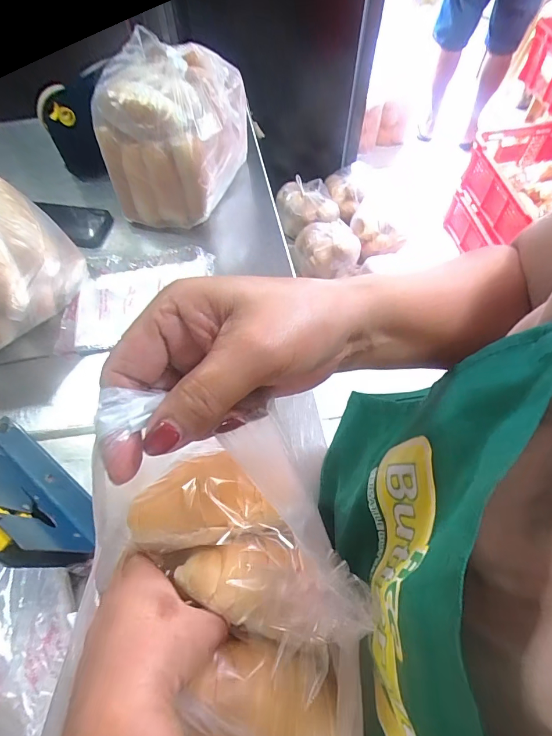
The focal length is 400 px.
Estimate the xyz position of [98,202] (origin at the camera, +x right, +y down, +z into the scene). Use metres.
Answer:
(-0.315, -0.293, 0.704)

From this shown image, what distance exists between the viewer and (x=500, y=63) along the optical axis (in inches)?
60.80

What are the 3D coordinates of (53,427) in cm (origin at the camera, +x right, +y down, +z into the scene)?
(-28.8, 7.6, 51.4)

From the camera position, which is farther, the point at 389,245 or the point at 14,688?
the point at 389,245

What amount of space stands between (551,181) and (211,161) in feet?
4.19

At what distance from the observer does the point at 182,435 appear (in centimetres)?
15.7

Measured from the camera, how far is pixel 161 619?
0.683 feet

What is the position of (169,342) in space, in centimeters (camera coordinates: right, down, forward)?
(-4.5, -1.1, 16.7)

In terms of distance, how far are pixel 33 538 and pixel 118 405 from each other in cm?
24.7

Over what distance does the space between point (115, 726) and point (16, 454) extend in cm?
38.4

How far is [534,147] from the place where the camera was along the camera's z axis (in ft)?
4.39

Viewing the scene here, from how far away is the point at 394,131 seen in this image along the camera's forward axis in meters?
1.68

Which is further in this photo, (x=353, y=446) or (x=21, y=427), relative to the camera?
(x=21, y=427)

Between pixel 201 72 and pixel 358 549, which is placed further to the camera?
pixel 201 72

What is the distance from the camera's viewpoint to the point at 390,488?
0.23m

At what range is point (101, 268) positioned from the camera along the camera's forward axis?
2.042 feet

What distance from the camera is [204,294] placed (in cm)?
16.3

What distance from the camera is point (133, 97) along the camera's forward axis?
0.52 meters

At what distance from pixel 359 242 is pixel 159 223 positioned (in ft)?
2.88

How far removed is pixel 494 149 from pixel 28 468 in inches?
63.13

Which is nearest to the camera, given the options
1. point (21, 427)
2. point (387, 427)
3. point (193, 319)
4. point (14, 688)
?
point (193, 319)

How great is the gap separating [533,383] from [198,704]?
237 millimetres

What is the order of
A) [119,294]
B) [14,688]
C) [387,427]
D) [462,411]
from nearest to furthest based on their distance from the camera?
[462,411], [387,427], [14,688], [119,294]
